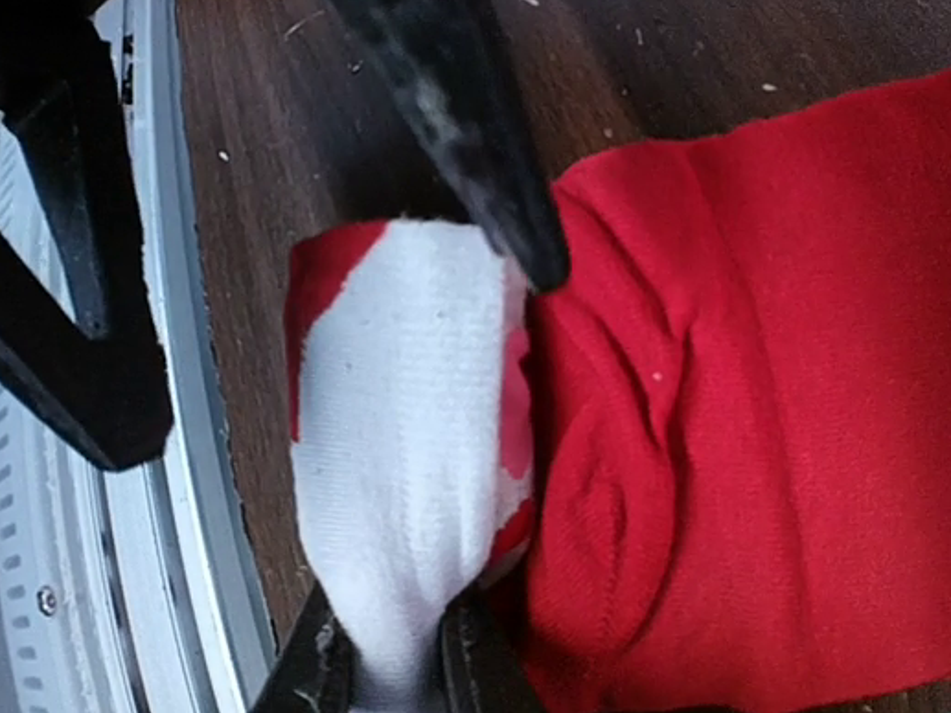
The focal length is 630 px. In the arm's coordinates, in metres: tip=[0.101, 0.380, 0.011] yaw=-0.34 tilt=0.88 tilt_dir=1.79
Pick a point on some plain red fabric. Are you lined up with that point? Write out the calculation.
Plain red fabric: at (751, 357)
Spot straight below the gripper: (422, 596)
Gap right in the picture ≈ 0.057 m
Gap up in the picture ≈ 0.035 m
Picture right, in the arm's axes = (cos(yaw), sin(yaw)) = (cos(-0.34), sin(-0.34)) = (0.943, -0.333)
Picture up, in the arm's axes = (-sin(yaw), cos(yaw)) = (0.333, 0.943)
Move = gap right × picture right + gap up × picture up = 0.057 × (0.943, -0.333) + 0.035 × (0.333, 0.943) = (0.065, 0.014) m
Target = tip + move = (0.101, 0.380) + (0.065, 0.014) = (0.166, 0.394) m
Length of the move = √(0.065² + 0.014²) = 0.066 m
Lined up (within 0.02 m)? 0.066 ≥ 0.02, so no
